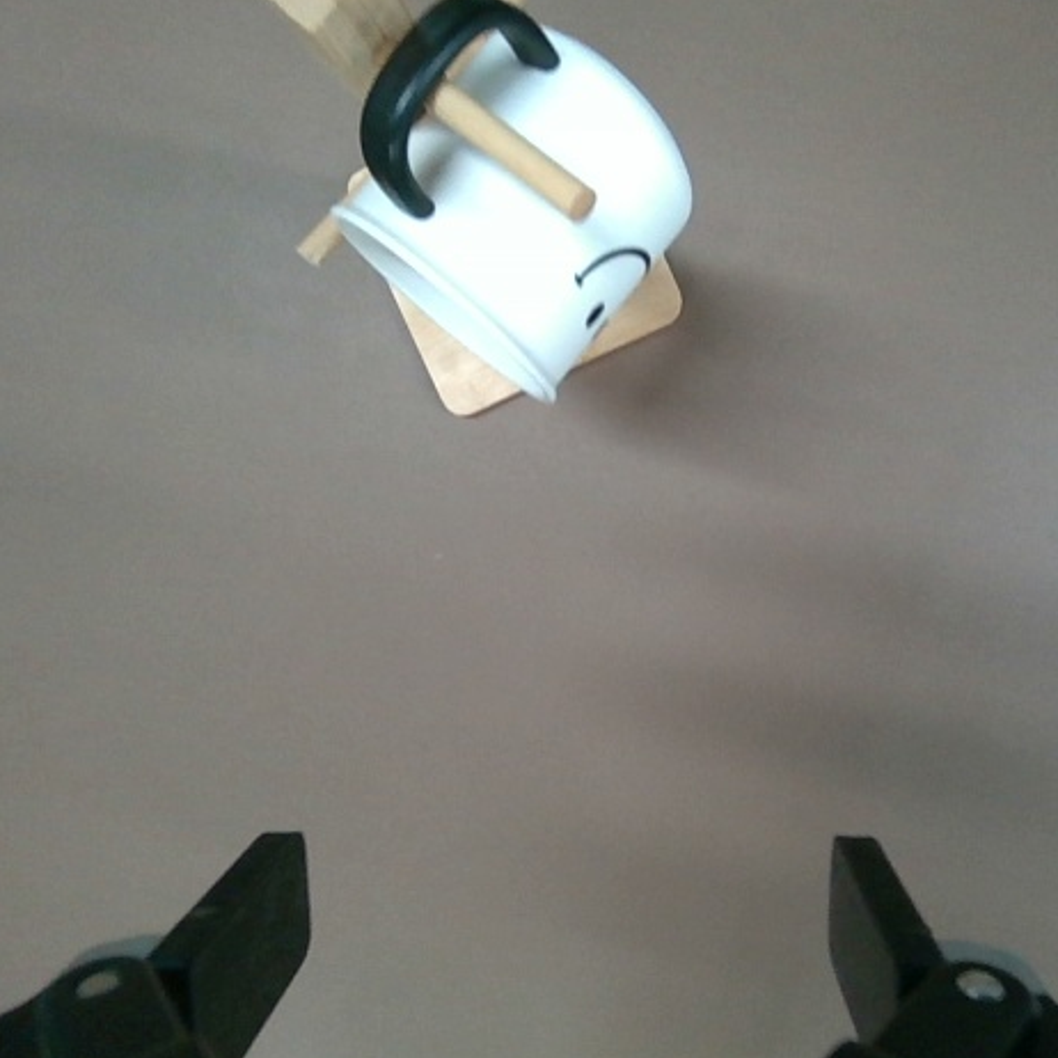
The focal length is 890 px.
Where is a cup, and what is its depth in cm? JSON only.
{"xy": [523, 280], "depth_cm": 26.6}
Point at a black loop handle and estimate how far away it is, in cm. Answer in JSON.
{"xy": [397, 108], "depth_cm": 23.0}
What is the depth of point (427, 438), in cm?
56.4
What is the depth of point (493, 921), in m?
0.602
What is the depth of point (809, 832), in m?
0.586
